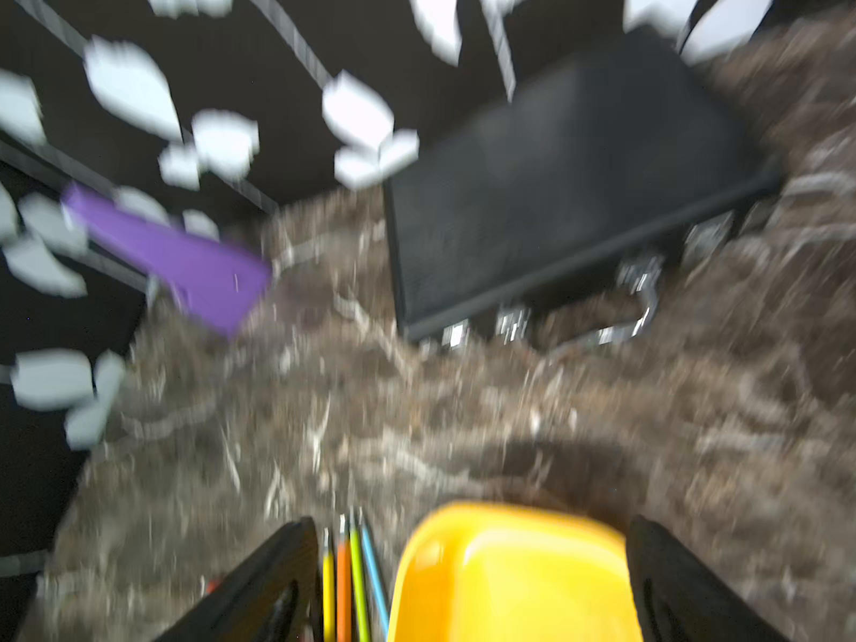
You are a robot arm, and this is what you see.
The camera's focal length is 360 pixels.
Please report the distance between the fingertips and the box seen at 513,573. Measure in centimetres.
20.6 cm
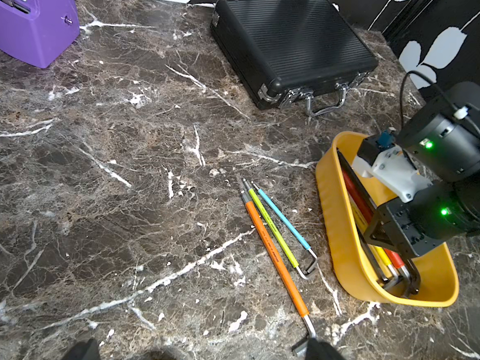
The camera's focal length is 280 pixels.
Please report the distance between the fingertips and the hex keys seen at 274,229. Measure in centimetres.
31.0 cm
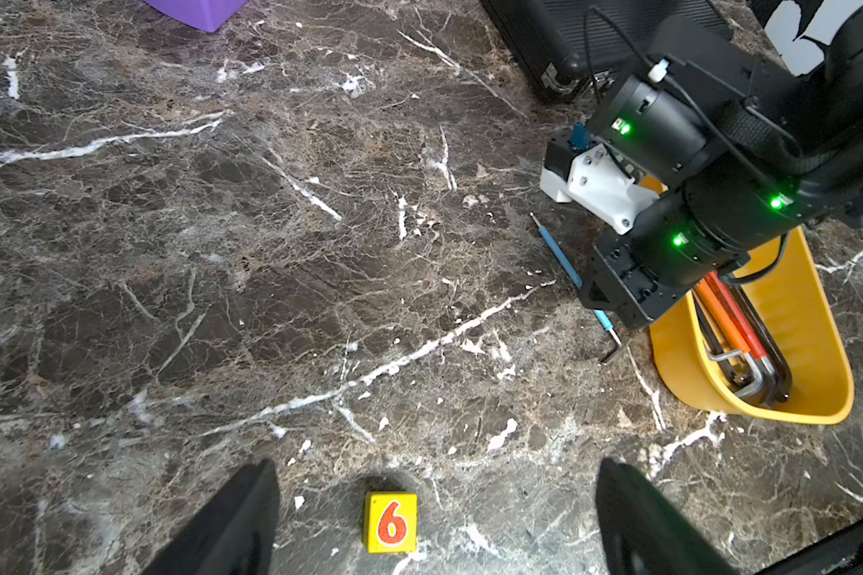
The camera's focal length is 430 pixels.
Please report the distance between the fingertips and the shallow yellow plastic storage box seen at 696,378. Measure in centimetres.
32.2 cm
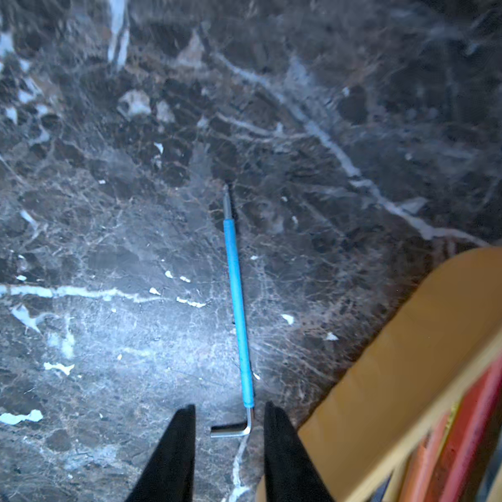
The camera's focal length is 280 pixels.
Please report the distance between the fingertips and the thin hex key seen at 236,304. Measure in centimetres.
7.4 cm
